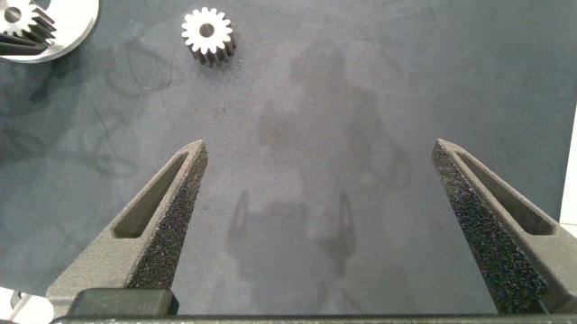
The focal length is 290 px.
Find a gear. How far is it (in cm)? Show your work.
Location: (207, 34)
Edge pixels: (189, 48), (230, 23)
Span in pixels = √((230 − 189)² + (48 − 23)²) = 48 px
Physical span ≈ 4.8 cm
Distance from the camera = focal length × physical span ÷ span in pixels = 290 × 4.8 ÷ 48 = 29.0 cm
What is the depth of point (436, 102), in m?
0.325
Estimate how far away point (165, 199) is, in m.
0.091
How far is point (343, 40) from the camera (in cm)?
32.8
